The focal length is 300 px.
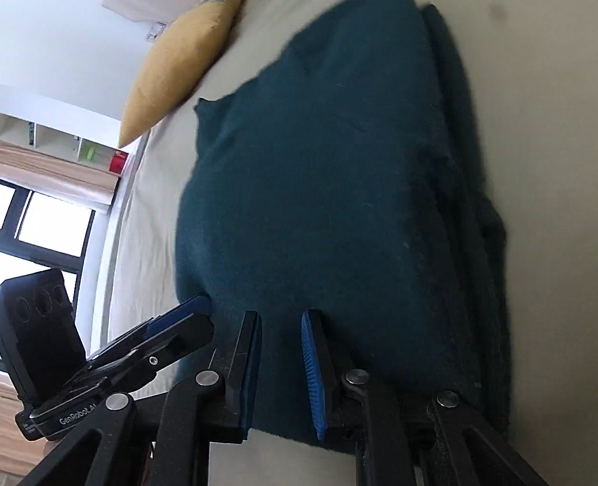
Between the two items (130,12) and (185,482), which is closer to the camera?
(185,482)

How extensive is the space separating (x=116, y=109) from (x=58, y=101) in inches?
17.73

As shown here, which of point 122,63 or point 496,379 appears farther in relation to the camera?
point 122,63

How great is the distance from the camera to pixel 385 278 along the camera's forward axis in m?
0.11

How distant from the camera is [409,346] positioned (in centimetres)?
10.0

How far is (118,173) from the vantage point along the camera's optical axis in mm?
2163

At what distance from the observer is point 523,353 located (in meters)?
0.08

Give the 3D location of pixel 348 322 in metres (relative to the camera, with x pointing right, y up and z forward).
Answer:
(0.021, -0.033, 0.121)

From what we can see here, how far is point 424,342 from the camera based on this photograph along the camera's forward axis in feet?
0.31

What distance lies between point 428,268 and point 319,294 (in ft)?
0.17

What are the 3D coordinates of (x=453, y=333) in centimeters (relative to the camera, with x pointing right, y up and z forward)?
(5.4, -3.1, 9.0)

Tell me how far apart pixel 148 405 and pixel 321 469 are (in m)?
0.11

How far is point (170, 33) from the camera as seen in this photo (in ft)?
1.64

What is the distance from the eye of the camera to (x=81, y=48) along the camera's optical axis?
121.5cm

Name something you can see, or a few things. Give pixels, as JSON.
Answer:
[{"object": "garment", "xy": [326, 176]}, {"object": "window", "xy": [0, 249]}]

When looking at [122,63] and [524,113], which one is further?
[122,63]

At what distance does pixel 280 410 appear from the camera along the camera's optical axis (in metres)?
0.14

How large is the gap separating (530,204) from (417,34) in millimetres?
110
